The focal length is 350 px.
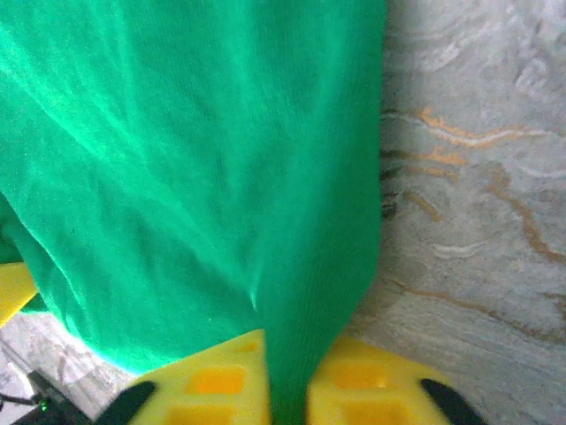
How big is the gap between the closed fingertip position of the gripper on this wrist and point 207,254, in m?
0.04

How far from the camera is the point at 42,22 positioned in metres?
0.11

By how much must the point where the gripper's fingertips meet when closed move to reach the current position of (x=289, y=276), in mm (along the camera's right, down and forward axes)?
(0, -21, -16)

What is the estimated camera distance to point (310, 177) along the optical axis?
0.07 m

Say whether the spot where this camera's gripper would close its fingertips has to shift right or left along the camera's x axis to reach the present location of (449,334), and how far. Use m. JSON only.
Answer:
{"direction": "right", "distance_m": 0.035}

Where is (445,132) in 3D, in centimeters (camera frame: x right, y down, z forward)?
(2.9, -1.4, 6.1)

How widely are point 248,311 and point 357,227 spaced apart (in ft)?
0.15

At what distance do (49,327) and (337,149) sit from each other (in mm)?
354

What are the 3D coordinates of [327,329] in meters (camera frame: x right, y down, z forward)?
(0.009, 0.026, 0.075)

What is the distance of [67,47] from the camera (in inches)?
4.21

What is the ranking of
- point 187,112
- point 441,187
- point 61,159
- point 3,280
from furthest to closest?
point 3,280 > point 61,159 > point 187,112 > point 441,187

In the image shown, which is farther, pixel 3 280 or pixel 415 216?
pixel 3 280

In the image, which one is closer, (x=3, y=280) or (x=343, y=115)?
(x=343, y=115)

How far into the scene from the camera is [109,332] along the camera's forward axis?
0.478 feet

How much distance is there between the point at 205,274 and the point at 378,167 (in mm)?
64

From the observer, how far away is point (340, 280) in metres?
0.07

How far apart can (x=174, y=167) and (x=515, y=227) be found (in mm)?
82

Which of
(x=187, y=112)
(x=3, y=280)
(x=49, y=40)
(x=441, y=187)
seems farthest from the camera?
(x=3, y=280)

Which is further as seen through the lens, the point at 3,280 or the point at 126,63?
the point at 3,280

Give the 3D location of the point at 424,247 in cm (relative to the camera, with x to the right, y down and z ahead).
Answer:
(2.9, 0.7, 7.1)

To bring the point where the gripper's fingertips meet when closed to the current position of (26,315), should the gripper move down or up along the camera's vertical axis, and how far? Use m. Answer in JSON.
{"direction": "down", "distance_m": 0.075}

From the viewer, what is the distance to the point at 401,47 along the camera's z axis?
2.39 inches

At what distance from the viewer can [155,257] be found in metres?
0.12

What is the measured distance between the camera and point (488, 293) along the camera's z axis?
66mm

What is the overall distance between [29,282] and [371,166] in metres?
0.21

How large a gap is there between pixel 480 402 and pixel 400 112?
65mm

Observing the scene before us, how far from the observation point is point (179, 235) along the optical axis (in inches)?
4.36
